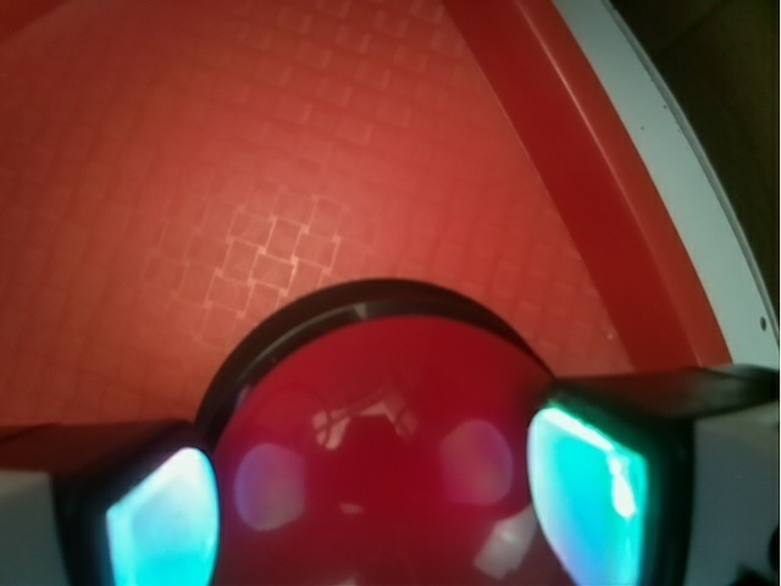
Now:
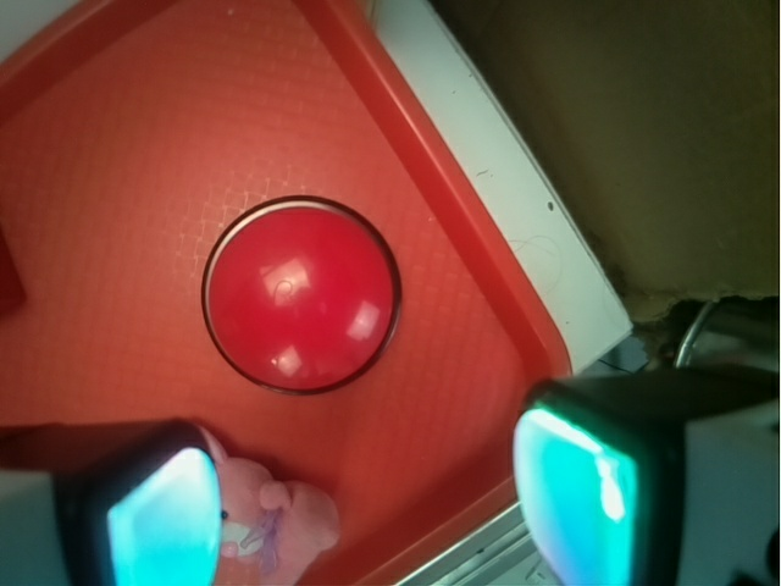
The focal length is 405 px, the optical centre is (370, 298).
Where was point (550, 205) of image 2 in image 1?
[763, 322]
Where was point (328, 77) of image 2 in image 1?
[457, 77]
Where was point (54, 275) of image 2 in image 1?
out of view
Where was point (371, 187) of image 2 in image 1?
[517, 272]
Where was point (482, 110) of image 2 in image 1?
[682, 163]
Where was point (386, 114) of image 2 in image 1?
[561, 149]
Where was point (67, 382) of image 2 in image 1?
out of view
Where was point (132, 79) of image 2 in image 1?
[116, 44]
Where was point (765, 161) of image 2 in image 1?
out of view
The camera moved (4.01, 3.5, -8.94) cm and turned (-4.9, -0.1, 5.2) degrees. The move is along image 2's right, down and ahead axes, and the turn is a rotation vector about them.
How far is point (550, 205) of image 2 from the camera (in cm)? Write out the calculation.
Match in image 1: (763, 322)
Lens distortion: too large to triangulate
Estimated depth: about 21.7 cm
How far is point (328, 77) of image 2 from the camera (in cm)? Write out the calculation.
Match in image 1: (457, 77)
Lens distortion: small
Without the rotation = (457, 77) rotated by (4.9, 0.1, -5.2) degrees = (439, 22)
Parallax in x = 439 - 328 = 111 px
Pixels from centre = 439 - 370 = 69 px
Depth = (focal length * move right - pixels from centre * move ahead) / parallax = (405 * 4.01 - 69 * (-8.94)) / 111 = (1624.05 - (-616.86)) / 111 = 2240.91 / 111 = 20.2 cm
